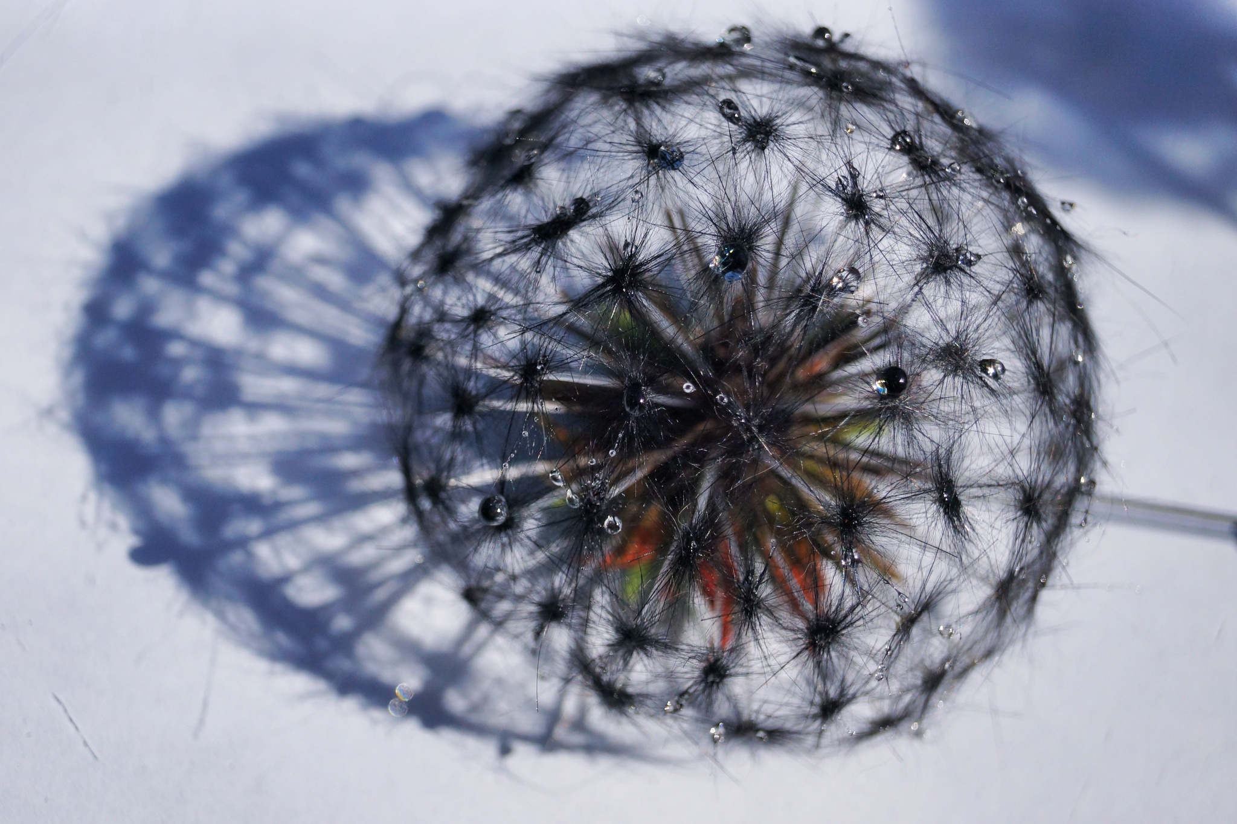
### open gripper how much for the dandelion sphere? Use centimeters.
Edge to edge, the dandelion sphere spans 4.4 centimetres.

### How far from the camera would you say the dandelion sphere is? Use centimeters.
The scene depth at the dandelion sphere is 6.2 centimetres.

